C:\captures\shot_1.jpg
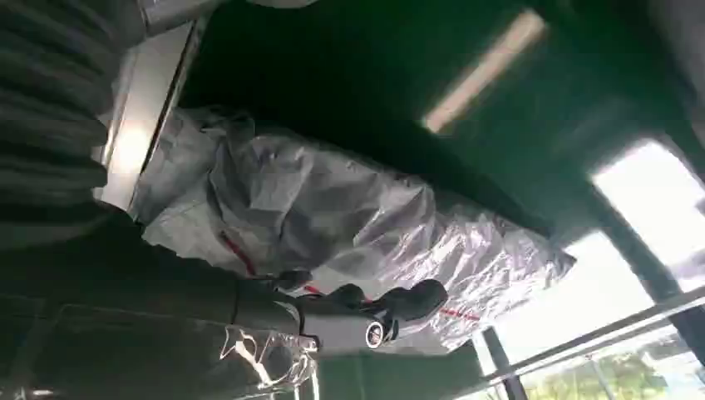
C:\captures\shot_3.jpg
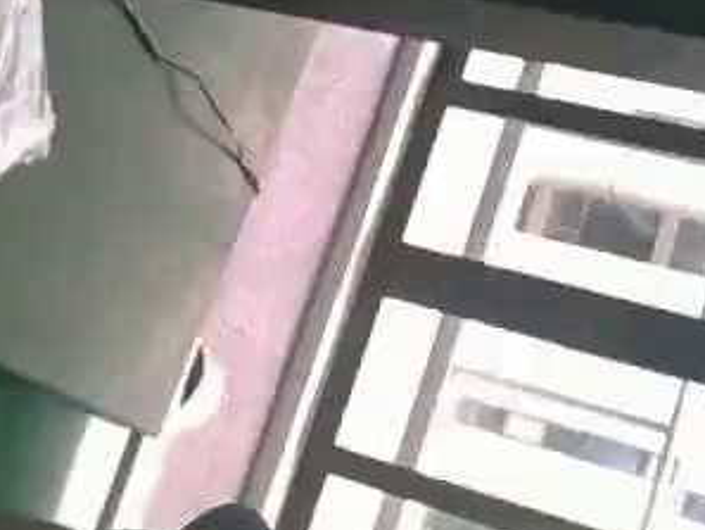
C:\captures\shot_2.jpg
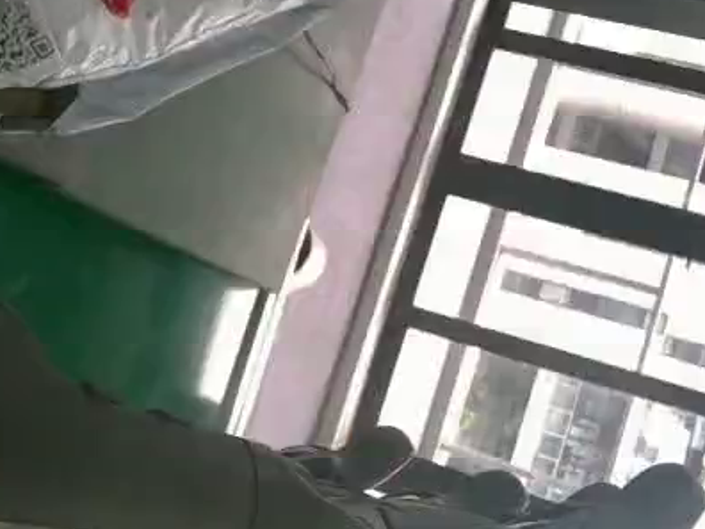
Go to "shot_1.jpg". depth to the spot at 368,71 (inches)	11.9
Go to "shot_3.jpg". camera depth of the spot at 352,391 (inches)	117.7
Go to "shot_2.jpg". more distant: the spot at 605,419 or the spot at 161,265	spot at 605,419
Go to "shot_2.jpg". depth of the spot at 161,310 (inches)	26.5
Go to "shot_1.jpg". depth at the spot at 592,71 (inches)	12.8
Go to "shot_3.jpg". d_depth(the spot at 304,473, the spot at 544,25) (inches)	102.3
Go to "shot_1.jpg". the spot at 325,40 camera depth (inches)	11.1
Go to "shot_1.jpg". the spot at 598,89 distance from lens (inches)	13.4
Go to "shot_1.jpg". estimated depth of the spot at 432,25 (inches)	11.1
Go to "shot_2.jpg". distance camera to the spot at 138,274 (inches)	24.8
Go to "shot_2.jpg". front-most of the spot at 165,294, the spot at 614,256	spot at 165,294
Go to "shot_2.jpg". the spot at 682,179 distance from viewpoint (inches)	109.8
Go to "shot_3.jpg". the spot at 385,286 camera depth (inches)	122.8
